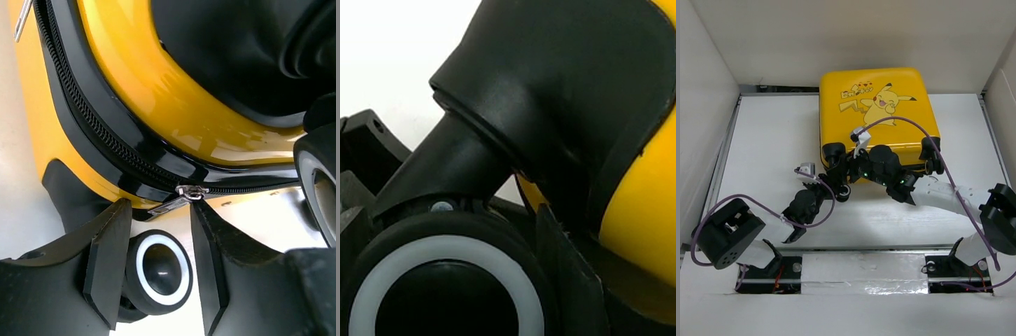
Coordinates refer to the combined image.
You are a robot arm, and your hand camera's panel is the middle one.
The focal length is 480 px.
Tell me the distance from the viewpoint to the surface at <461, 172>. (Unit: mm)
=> about 126mm
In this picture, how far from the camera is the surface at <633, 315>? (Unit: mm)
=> about 69mm
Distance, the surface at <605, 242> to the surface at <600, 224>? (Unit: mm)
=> about 5mm
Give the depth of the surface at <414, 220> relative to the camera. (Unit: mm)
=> about 106mm
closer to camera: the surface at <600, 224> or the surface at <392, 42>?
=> the surface at <600, 224>
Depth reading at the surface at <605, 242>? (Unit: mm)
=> about 117mm
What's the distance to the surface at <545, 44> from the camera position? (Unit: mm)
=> about 119mm
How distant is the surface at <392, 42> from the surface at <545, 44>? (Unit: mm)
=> about 360mm
